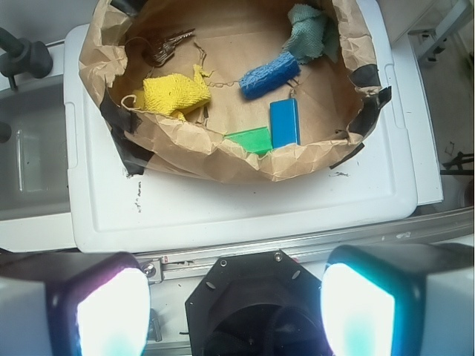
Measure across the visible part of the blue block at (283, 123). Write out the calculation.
Physical span: about 3.0 cm
Edge pixels: (271, 124), (298, 122)
Span in the image = sqrt((298 - 271)^2 + (124 - 122)^2) = 27 px
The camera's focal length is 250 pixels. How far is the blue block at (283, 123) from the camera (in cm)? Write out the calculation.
Distance from the camera = focal length * physical span / span in the image = 250 * 3.0 / 27 = 27.8 cm
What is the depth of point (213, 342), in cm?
19.9
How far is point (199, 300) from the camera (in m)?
0.25
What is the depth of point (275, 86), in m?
0.28
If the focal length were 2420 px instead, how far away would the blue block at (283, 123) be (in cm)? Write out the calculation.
Distance from the camera = focal length * physical span / span in the image = 2420 * 3.0 / 27 = 268.9 cm
